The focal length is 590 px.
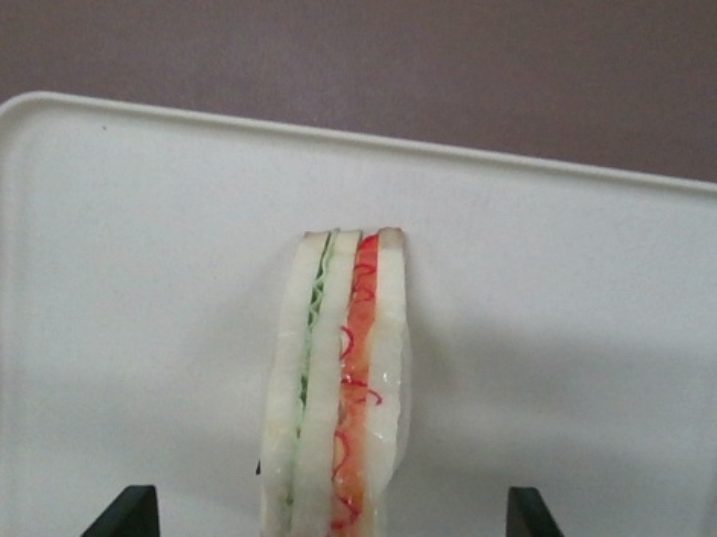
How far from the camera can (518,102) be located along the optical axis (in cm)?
26.7

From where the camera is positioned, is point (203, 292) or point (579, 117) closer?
point (579, 117)

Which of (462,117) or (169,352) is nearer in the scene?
(462,117)

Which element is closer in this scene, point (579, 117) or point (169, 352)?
point (579, 117)

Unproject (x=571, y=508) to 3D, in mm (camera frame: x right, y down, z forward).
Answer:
(105, 119, 279)

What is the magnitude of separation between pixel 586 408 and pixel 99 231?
0.248 meters

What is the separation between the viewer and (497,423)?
279 millimetres

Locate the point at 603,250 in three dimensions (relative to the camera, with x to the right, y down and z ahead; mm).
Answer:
(113, -8, 268)

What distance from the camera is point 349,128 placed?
27.4cm

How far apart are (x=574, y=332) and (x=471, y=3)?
15.6 cm

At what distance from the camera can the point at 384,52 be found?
27.0 centimetres

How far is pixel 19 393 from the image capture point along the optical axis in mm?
297

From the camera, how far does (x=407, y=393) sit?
239 mm

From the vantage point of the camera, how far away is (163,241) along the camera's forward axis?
0.934 feet

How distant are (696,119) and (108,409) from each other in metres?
0.309

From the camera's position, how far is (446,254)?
27.4 cm

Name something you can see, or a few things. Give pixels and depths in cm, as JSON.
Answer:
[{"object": "cream tray", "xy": [608, 329], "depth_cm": 27.1}, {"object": "sandwich", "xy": [334, 422], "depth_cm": 20.2}]

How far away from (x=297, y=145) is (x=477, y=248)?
0.095 meters
